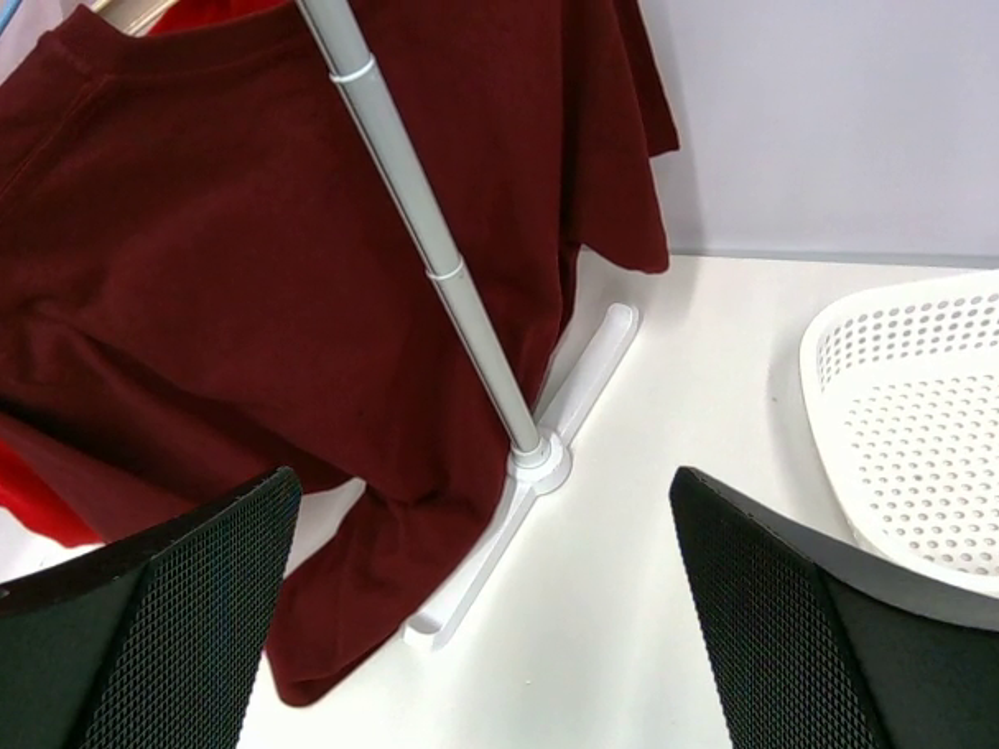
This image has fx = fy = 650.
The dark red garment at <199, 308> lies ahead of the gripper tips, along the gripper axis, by 6.5 inches.
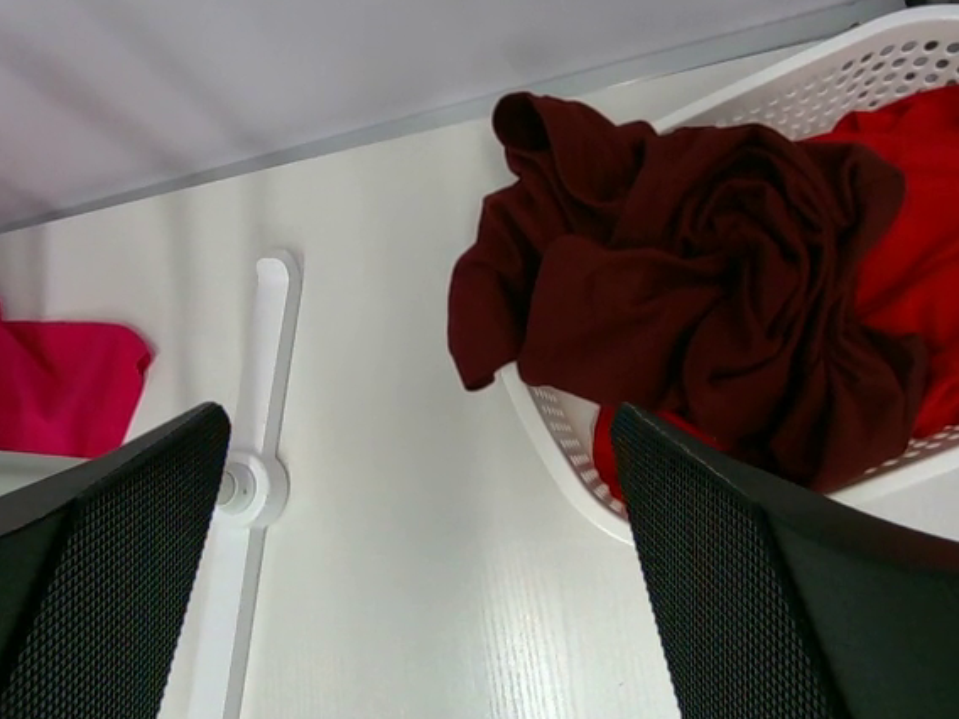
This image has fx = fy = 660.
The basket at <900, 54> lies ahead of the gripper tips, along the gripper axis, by 12.0 inches.
